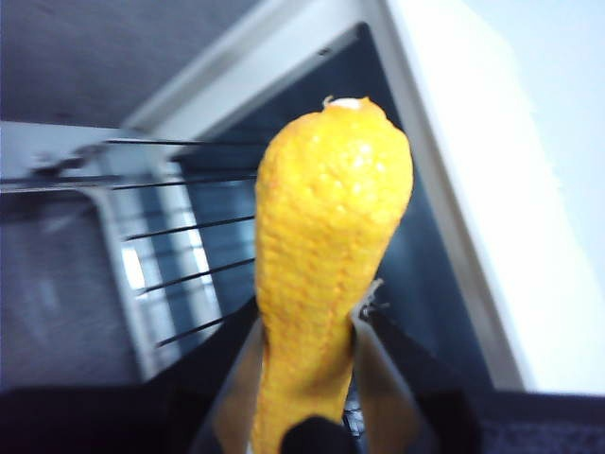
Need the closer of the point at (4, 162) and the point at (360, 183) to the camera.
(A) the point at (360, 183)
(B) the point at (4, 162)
(A)
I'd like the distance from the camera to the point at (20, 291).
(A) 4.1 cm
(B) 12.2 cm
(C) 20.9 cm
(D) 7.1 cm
(C)
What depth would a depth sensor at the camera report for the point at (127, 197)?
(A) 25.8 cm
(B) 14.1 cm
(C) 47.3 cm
(A)
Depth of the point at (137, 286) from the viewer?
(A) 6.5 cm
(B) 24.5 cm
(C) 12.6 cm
(B)
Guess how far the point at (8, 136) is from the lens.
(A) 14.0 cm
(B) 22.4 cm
(B)
